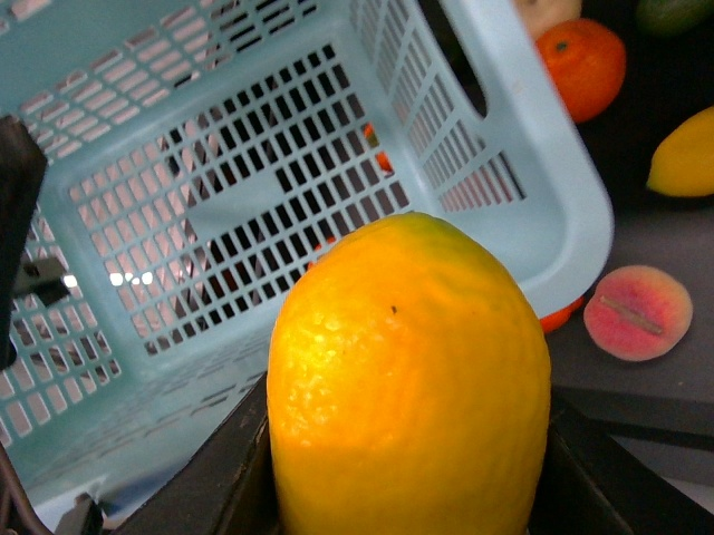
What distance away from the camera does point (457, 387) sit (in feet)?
0.204

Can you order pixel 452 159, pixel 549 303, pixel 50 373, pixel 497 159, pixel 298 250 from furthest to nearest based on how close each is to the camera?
pixel 298 250 → pixel 50 373 → pixel 452 159 → pixel 497 159 → pixel 549 303

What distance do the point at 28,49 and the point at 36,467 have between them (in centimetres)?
26.2

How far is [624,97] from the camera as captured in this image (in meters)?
0.451

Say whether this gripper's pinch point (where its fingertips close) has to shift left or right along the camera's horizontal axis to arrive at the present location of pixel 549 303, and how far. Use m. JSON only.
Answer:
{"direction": "right", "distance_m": 0.071}

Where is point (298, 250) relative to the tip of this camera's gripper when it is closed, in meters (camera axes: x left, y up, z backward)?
(0.073, 0.048, -0.400)

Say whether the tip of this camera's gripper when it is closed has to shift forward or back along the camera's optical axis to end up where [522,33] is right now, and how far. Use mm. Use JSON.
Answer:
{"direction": "forward", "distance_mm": 75}

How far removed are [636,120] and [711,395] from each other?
0.266 meters

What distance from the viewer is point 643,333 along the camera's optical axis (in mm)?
365

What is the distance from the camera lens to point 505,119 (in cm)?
18.7

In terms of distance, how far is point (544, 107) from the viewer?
17.5 centimetres

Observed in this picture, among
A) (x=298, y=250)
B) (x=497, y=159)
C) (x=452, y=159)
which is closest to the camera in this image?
(x=497, y=159)

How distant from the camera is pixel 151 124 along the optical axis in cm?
38.0

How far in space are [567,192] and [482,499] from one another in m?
0.145

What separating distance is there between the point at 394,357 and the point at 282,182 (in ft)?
1.461

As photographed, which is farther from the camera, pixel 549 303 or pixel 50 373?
pixel 50 373

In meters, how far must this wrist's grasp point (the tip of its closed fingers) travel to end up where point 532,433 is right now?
0.038

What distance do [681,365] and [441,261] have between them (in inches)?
17.04

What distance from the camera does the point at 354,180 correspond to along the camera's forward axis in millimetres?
479

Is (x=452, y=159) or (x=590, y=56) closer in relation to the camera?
(x=452, y=159)

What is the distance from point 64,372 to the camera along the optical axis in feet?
1.116

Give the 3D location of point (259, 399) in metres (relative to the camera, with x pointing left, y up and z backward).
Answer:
(0.017, -0.022, -0.076)

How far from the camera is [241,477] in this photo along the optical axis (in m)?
0.061

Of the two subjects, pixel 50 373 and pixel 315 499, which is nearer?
pixel 315 499

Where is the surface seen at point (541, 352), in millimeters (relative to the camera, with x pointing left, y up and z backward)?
(-30, -13, -72)

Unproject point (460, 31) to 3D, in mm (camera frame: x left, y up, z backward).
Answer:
(-45, 105, -192)

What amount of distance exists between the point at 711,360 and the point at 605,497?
16.63 inches
